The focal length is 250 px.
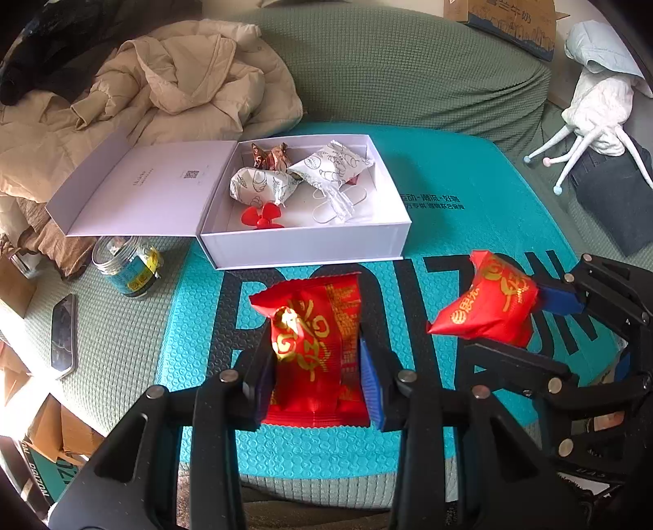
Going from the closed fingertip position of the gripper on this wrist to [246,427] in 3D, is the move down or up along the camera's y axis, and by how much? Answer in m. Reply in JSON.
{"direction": "down", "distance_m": 0.019}

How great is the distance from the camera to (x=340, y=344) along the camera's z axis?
4.00 inches

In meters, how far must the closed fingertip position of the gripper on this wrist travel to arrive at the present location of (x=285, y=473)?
0.148

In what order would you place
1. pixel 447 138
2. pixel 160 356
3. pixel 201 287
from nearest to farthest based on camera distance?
1. pixel 160 356
2. pixel 201 287
3. pixel 447 138

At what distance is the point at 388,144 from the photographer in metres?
0.468

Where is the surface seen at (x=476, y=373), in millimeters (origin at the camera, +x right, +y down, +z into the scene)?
(161, 114, 201)

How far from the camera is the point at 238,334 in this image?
241 millimetres

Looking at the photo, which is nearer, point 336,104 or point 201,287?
point 201,287

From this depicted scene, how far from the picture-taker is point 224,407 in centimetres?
6.3

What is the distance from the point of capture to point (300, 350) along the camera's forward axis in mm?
96

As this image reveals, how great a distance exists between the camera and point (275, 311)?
4.15 inches

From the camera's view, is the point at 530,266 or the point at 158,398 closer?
the point at 158,398

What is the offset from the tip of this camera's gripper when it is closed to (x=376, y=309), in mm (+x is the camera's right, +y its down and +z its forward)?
(60, 15, 124)

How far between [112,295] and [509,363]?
1.412 feet

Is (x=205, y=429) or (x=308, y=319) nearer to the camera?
(x=205, y=429)

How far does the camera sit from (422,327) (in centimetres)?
23.8

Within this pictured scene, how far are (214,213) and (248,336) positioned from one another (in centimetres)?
15.2

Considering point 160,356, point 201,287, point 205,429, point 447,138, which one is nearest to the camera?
point 205,429

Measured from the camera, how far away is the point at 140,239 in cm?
24.3

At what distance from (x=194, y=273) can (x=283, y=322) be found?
9.02 inches

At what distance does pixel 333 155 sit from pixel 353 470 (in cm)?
37.2

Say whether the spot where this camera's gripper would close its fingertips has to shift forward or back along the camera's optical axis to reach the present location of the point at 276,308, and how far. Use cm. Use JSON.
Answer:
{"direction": "back", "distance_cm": 2.5}

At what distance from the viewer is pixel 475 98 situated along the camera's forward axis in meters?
0.443

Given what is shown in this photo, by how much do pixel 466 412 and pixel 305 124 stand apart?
2.046 feet

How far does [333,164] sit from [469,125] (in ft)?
1.607

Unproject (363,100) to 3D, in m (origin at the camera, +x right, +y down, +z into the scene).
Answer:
(0.108, -0.395, 0.516)

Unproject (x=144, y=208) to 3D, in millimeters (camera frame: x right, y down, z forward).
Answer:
(-216, -67, 253)
